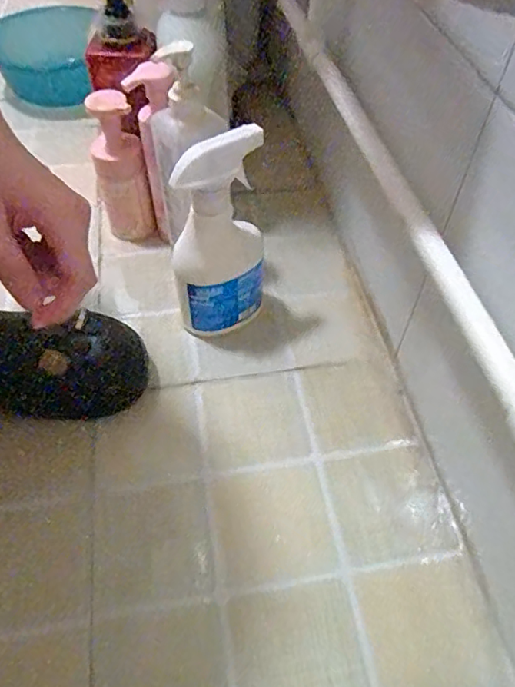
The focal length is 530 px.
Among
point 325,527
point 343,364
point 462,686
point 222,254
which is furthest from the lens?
point 343,364

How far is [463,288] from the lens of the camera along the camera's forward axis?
13.96 inches

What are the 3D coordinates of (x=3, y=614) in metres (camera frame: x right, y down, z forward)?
(-0.195, 0.208, 0.406)

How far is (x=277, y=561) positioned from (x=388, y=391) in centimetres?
19.9

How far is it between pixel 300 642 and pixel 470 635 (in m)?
0.127

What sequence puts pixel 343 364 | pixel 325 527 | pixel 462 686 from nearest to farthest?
pixel 462 686, pixel 325 527, pixel 343 364

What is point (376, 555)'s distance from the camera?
431 millimetres

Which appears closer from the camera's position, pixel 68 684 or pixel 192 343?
pixel 68 684

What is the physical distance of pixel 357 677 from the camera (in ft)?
1.257

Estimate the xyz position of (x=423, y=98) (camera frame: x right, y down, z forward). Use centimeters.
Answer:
(14.6, -21.6, 46.7)

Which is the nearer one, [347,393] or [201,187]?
[201,187]

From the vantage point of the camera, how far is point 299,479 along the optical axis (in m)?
0.477

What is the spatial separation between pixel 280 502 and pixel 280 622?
0.308 ft

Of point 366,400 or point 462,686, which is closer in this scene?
point 462,686

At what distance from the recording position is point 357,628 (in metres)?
0.401

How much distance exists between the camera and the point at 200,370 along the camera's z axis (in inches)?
21.46

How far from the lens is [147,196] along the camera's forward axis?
631 mm

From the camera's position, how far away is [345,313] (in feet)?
1.933

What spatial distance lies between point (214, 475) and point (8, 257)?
0.265 m

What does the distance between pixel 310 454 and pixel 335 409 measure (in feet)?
0.184

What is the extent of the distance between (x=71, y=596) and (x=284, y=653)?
170 mm

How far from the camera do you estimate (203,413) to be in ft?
1.699

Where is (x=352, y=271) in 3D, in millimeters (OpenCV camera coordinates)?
(113, -86, 629)
